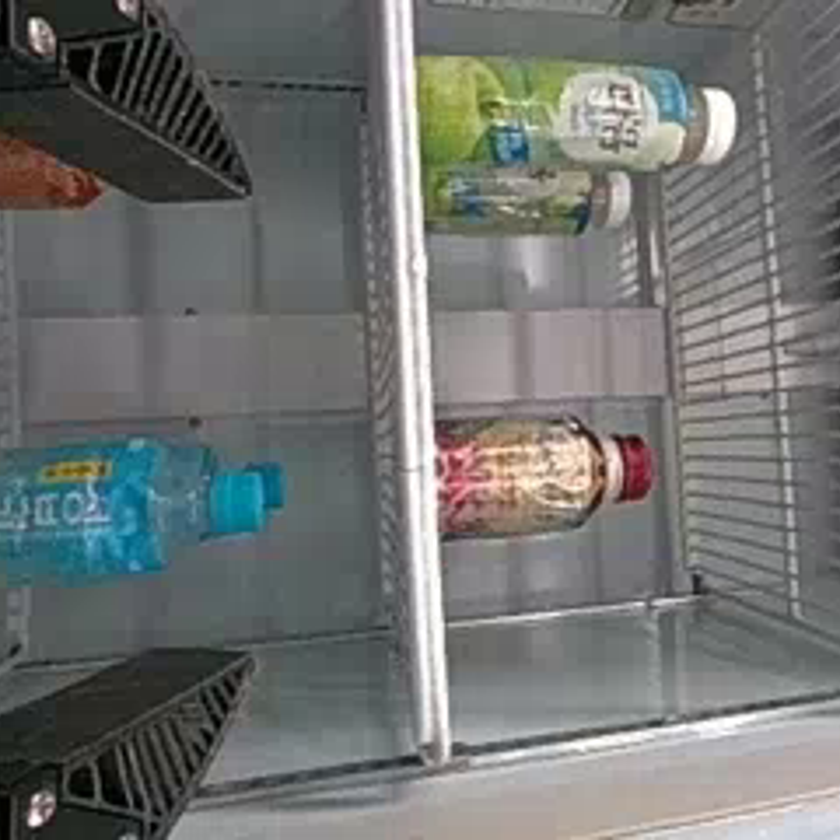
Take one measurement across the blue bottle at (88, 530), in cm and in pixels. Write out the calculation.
Actual span ≈ 6.0 cm
Endpoints: (83, 445), (91, 578)
Span in the image = √((91 - 83)² + (578 - 445)²) = 133 px
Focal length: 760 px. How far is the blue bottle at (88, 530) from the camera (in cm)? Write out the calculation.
Depth = focal length · actual span / span in the image = 760 · 6.0 / 133 = 34.3 cm
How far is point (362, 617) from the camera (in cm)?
67.3
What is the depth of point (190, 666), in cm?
16.2
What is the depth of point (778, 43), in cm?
57.2
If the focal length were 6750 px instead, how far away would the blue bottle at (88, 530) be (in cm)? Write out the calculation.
Depth = focal length · actual span / span in the image = 6750 · 6.0 / 133 = 304.5 cm
